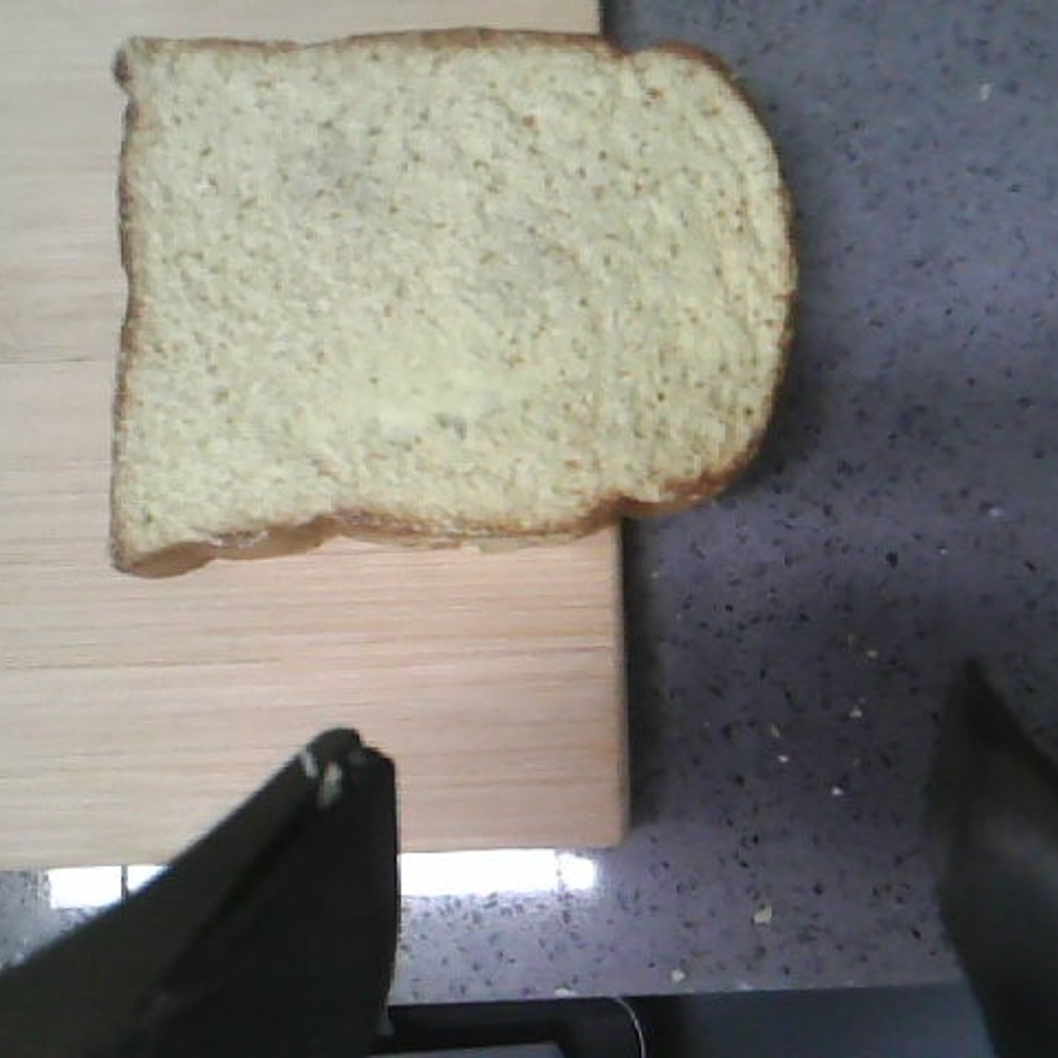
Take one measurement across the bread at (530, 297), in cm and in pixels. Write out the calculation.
True span ~ 13.9 cm
Opposite edges: (128, 306), (791, 292)
Apparent span = sqrt((791 - 128)**2 + (306 - 292)**2) = 663 px
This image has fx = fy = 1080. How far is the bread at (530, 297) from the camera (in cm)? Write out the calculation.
Distance from the camera = focal length * true span / apparent span = 1080 * 13.9 / 663 = 22.6 cm
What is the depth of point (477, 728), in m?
0.23
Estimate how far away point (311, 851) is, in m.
0.09
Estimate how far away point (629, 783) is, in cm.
23.0
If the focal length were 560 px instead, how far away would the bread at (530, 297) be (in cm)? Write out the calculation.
Distance from the camera = focal length * true span / apparent span = 560 * 13.9 / 663 = 11.7 cm
